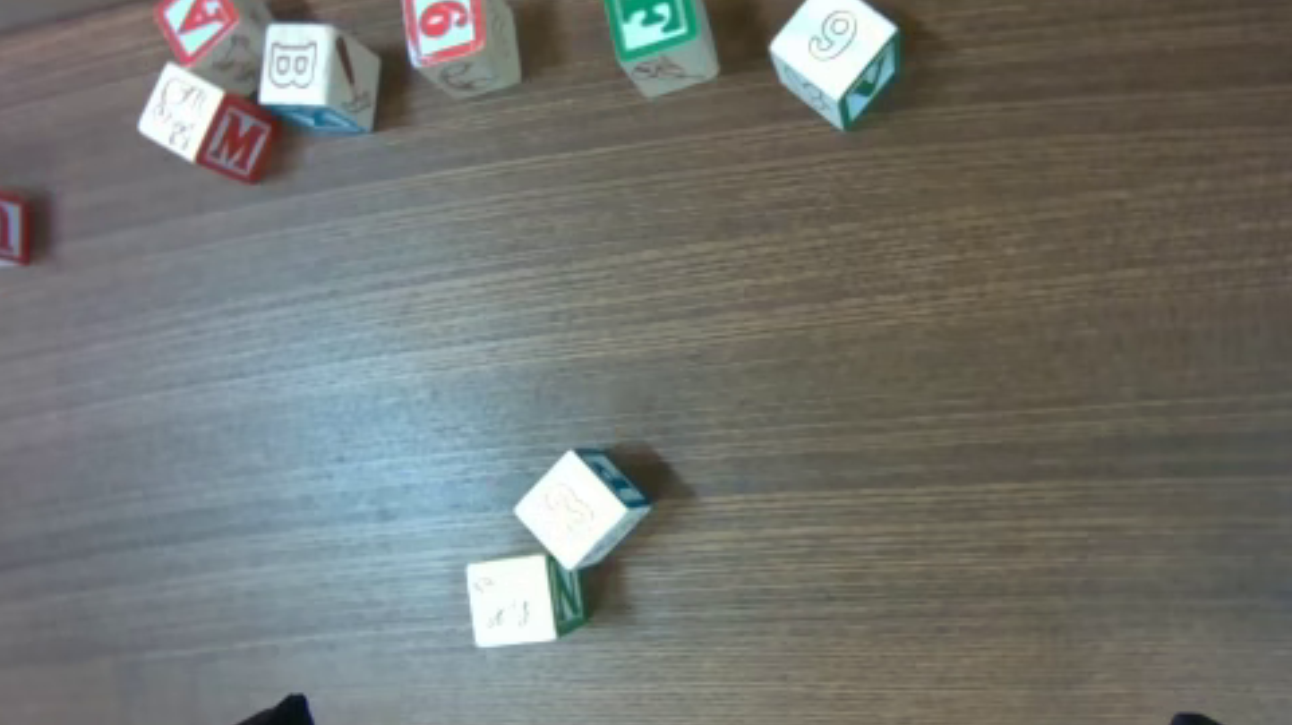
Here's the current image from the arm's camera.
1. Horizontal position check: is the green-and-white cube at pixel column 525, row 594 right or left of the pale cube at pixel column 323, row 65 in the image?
Right
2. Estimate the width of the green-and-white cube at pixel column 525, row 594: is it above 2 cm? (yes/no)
Yes
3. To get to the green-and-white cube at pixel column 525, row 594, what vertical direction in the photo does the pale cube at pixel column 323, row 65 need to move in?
Down
